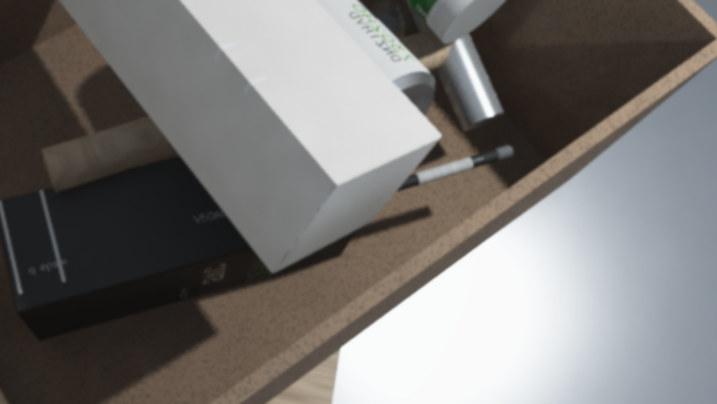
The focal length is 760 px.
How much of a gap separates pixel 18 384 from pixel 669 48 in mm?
413

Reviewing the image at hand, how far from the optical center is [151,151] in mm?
412

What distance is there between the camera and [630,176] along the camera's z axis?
58.1 centimetres

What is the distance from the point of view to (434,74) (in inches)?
22.62

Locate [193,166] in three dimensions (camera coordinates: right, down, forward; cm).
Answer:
(-7.8, -1.7, 35.2)

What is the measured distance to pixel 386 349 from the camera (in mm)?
489

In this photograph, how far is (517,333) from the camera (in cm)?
51.4

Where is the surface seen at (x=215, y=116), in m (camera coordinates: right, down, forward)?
(-0.063, -0.037, 0.329)

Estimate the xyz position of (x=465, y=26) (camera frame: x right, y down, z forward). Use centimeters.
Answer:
(6.1, -10.4, 47.0)

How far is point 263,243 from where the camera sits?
13.23 inches

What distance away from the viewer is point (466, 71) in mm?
491

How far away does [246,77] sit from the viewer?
1.012ft

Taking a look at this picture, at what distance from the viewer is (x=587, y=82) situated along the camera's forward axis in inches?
19.55

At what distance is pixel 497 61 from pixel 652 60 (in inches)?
4.73
